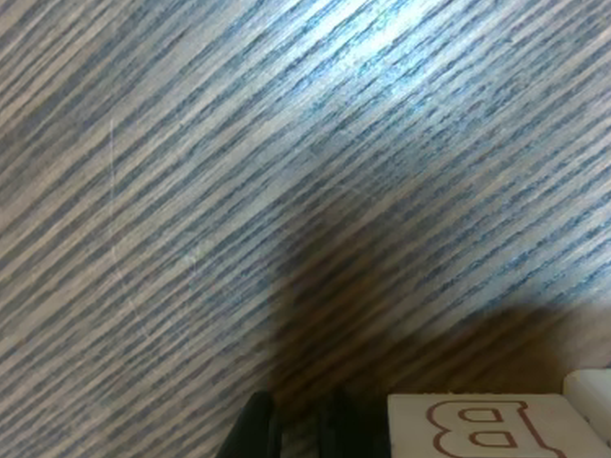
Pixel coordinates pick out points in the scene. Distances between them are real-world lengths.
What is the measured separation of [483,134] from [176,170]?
0.178 feet

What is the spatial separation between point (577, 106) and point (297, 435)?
7.6cm

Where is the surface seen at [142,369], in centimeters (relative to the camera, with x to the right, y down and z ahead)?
(-3.2, 2.7, 10.1)

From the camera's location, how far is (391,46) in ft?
0.295

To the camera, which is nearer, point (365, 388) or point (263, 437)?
point (263, 437)

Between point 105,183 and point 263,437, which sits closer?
point 263,437

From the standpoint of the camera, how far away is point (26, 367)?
10.5 centimetres

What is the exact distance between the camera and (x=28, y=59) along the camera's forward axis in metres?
0.098

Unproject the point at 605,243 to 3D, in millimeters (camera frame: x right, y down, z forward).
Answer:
(50, 2, 89)

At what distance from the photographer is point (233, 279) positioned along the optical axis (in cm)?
9.7

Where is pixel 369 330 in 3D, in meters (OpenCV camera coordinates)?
(0.011, 0.018, 0.095)

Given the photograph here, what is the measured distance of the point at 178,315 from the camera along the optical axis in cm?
9.9

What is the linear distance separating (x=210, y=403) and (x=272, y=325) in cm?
2.0

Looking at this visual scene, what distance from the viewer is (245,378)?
99 mm

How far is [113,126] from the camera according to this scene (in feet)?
0.320

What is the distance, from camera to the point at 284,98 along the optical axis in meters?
0.093

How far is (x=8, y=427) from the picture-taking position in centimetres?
10.6

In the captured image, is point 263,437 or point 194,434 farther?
point 194,434

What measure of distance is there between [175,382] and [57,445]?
29mm

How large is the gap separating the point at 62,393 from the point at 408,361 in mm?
68

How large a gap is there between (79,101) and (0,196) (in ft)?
0.081
